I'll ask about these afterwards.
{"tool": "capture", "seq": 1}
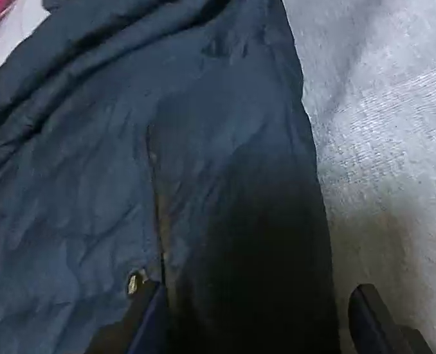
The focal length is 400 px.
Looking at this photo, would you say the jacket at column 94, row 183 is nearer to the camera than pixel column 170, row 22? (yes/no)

yes

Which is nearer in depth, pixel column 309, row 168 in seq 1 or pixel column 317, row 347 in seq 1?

pixel column 317, row 347 in seq 1

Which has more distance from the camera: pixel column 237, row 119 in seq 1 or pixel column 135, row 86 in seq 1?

pixel column 135, row 86 in seq 1

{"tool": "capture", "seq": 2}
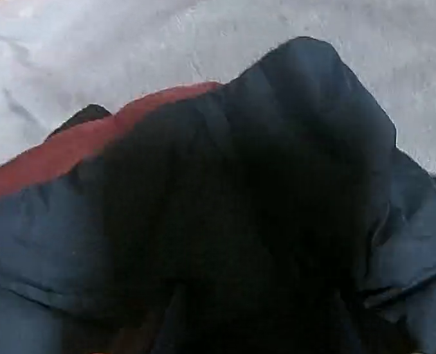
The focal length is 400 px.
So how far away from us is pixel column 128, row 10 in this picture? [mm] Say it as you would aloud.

three hundred fifteen millimetres

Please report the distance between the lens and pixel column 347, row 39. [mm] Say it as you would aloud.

one hundred ninety-three millimetres

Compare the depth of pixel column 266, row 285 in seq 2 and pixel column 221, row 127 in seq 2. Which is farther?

pixel column 221, row 127 in seq 2

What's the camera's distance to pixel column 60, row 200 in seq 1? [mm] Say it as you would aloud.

two hundred thirty millimetres

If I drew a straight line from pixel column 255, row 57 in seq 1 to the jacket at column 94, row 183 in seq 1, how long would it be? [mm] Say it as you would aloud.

one hundred ten millimetres

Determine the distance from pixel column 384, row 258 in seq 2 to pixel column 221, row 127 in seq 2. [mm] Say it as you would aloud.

seventy millimetres

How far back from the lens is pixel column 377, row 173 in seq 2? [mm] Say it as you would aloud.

one hundred fourteen millimetres

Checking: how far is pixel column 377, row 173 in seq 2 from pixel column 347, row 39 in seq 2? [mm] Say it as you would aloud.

one hundred nine millimetres

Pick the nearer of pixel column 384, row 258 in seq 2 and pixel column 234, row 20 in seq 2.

pixel column 384, row 258 in seq 2

